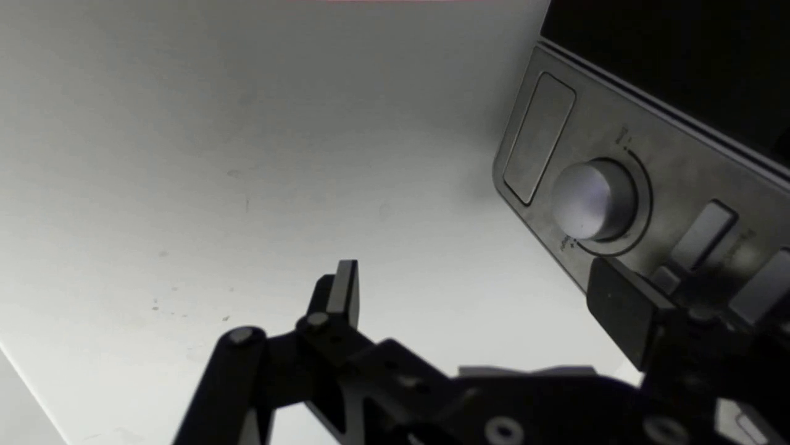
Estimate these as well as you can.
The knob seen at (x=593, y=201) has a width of 3.1 cm.
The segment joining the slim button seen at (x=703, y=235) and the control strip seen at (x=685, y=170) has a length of 2.1 cm.
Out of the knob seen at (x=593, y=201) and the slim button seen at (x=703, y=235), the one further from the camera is the knob.
